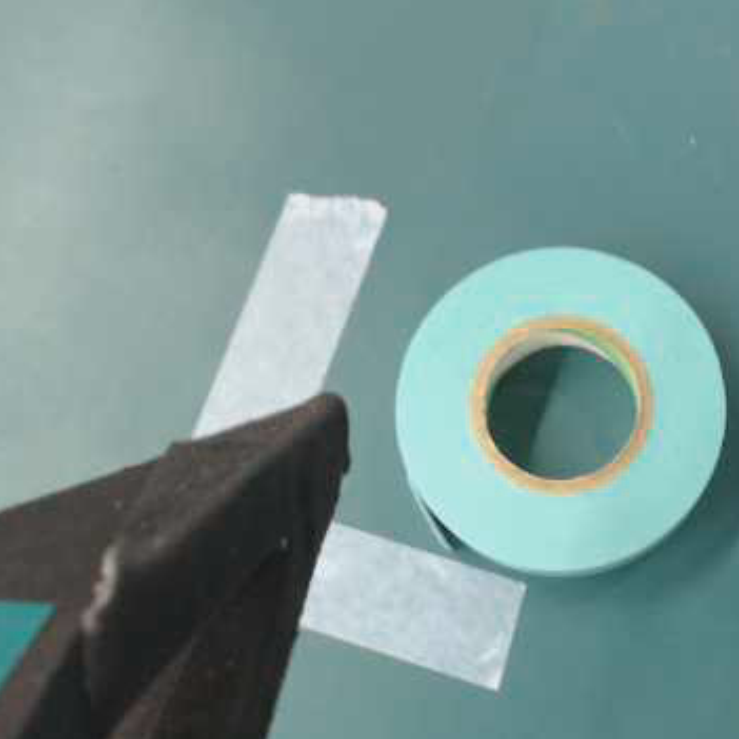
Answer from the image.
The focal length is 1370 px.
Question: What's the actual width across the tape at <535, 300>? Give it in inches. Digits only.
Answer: 2.1

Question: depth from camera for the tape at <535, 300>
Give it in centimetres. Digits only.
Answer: 22.7

